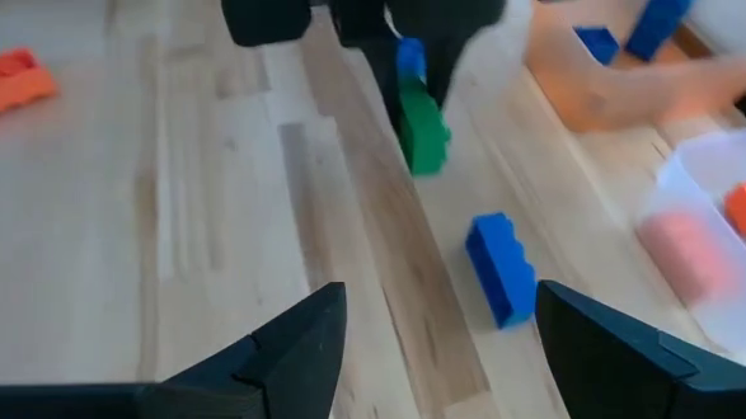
Looking through the wrist camera, the vertical separation between the gripper's forward line and the orange-red block at (22,79) is 52 mm up.
Straight-line range from the fingertips to the green block at (422,132): 168 mm.
The distance separating the blue block at (505,271) from the fingertips is 138 mm.
The gripper's remaining advance to be level with the orange-red block at (22,79) is 219 mm.
In the photo, the orange-red block at (22,79) is found to the left of the gripper.
